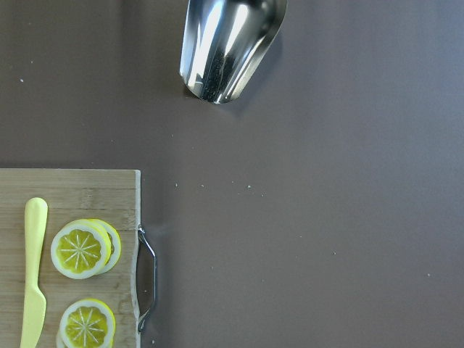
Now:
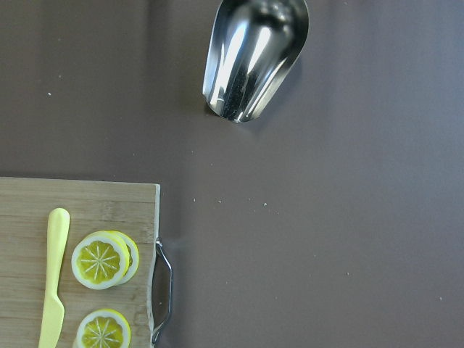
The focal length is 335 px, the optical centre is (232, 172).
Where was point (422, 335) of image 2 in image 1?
[409, 312]
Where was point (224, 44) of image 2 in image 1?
[200, 23]
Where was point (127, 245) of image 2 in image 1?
[108, 233]
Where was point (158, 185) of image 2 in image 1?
[138, 171]
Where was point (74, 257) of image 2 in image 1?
[53, 247]
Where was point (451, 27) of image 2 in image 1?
[431, 1]
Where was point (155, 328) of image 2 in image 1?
[141, 316]
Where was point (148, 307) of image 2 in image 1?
[132, 295]
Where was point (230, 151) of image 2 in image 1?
[211, 134]
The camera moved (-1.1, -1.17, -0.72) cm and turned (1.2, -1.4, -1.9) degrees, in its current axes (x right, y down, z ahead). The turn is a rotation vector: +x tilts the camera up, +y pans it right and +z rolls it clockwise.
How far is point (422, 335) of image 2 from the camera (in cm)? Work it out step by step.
Same point in image 1: (409, 312)
Lens distortion: small
Without the rotation = (409, 312) rotated by (-1.2, 1.4, 1.9) degrees = (416, 328)
Parallax in y = 328 - 335 = -7 px, too small to triangulate
Depth by eye ≈ 38.0 cm
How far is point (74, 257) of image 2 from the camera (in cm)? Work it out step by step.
Same point in image 1: (53, 247)
Lens distortion: small
Without the rotation = (53, 247) rotated by (-1.2, 1.4, 1.9) degrees = (60, 248)
Parallax in x = 60 - 74 = -14 px
Pixels from centre = 60 - 232 = -172 px
Depth = (focal length · move right - pixels from centre · move ahead) / parallax = (335 · (-1.1) - (-172) · (-0.72)) / (-14) = (-368.5 - 123.84) / (-14) = -492.34 / (-14) = 35.2 cm
